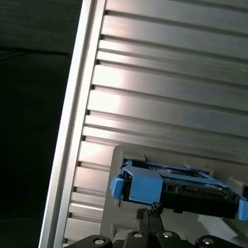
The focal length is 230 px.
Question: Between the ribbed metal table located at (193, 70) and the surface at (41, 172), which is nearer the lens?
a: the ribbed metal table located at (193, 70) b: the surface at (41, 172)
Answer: a

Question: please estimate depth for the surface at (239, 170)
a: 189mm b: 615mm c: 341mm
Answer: c

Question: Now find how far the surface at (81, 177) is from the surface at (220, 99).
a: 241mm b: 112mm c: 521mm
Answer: a

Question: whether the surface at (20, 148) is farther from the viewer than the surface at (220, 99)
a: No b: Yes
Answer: b

